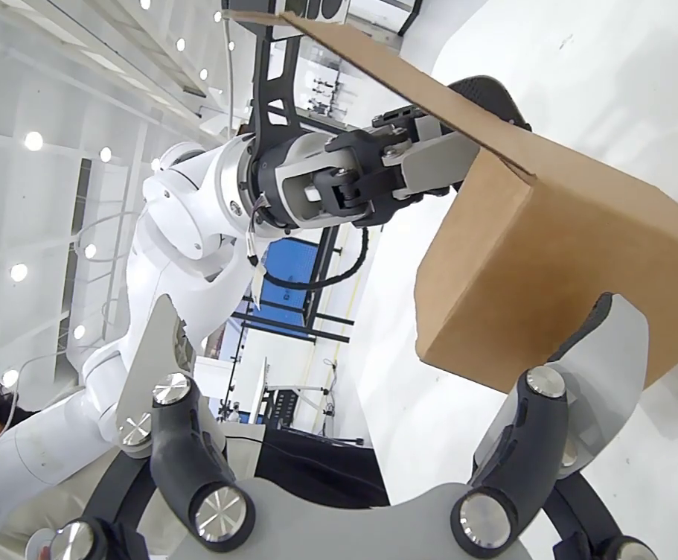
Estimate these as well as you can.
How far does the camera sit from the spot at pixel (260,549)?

0.06 metres

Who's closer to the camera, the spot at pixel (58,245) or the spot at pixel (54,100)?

The spot at pixel (54,100)

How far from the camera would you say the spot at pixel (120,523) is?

0.07 metres

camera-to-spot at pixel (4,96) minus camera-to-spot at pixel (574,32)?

2.91 metres

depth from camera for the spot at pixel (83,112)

3.99 metres

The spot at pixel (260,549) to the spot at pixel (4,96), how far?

4.62 metres

